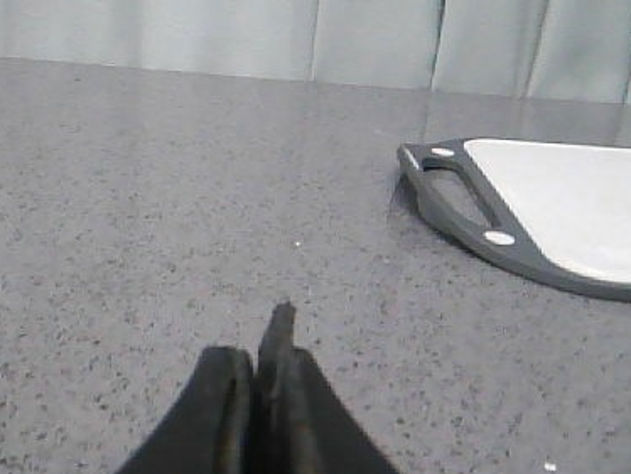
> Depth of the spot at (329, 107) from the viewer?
0.698 m
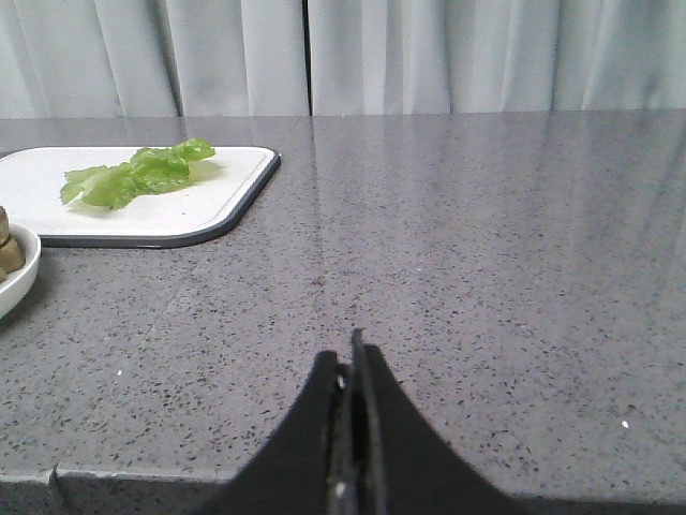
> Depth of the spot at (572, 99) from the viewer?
0.730 m
